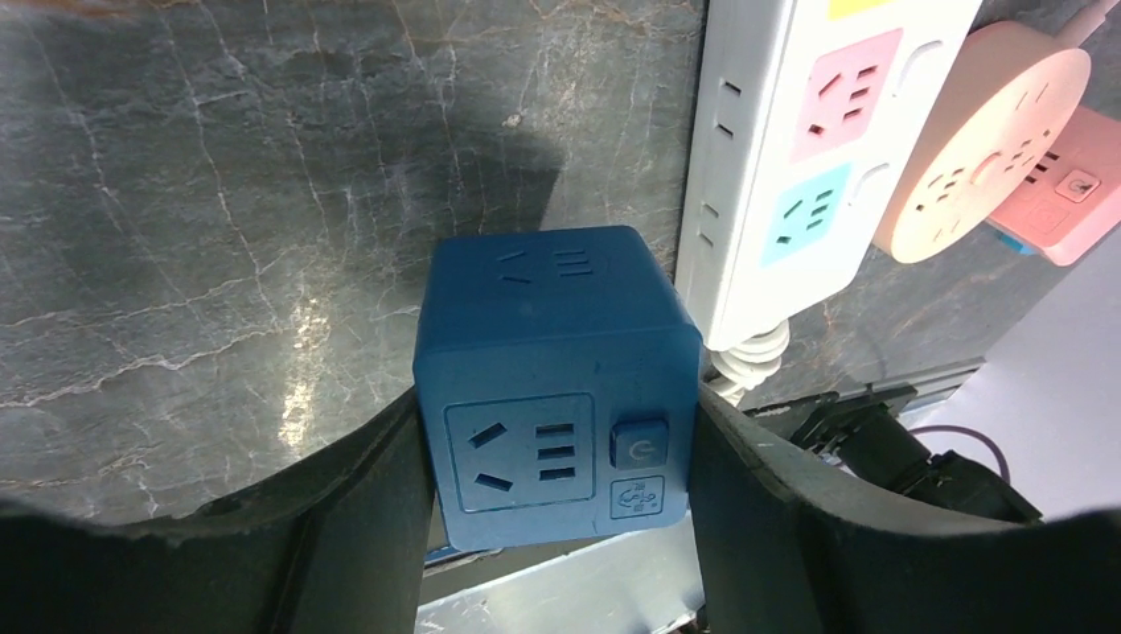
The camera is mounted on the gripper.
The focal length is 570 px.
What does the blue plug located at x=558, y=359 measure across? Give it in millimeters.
56 mm
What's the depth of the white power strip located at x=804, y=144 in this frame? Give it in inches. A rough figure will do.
6 in
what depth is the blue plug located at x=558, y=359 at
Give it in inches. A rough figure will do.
4 in
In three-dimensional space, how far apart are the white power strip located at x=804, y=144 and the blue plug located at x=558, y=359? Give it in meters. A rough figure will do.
0.11 m
